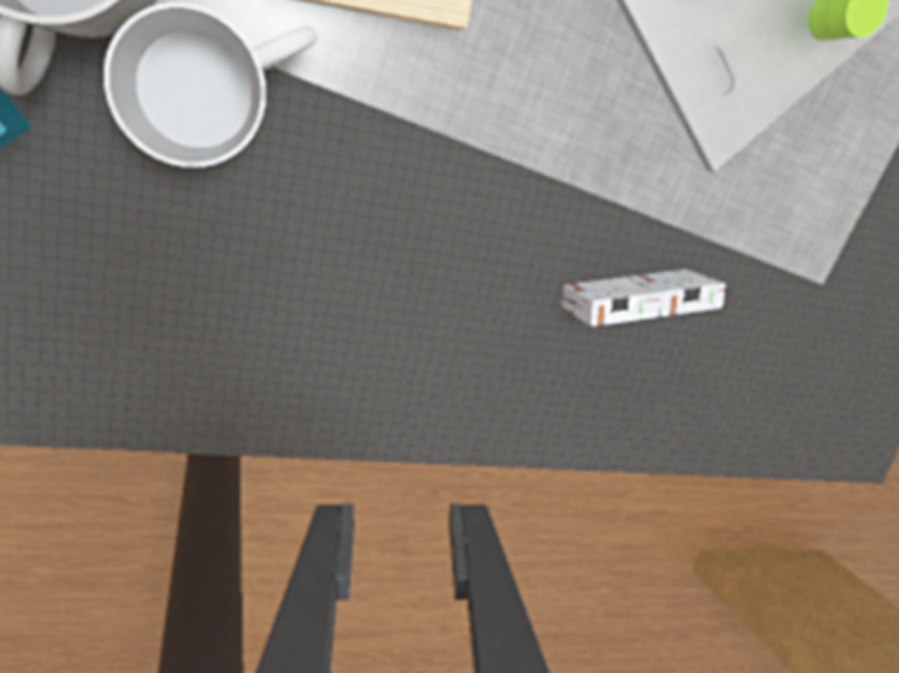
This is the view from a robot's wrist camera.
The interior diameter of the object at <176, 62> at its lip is 2.7 inches.
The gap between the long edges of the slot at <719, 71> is 0.5 inches.
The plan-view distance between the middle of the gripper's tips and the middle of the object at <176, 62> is 3.9 inches.
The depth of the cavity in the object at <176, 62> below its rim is 2.6 inches.
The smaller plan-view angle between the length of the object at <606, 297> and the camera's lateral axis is 1°.
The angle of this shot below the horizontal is 63°.
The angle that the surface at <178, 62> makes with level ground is 0°.
